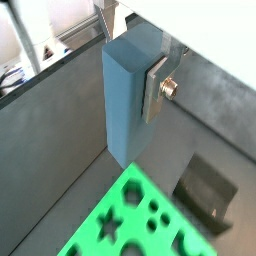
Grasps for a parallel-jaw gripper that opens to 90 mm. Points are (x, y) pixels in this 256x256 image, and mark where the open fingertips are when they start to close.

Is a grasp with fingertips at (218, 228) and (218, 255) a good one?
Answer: No

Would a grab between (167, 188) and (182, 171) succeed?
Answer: No

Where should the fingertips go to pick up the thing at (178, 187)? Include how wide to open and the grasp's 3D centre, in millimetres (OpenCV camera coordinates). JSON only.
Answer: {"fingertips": [[191, 223], [201, 199]], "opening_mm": 54, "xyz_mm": [169, 144, 364]}

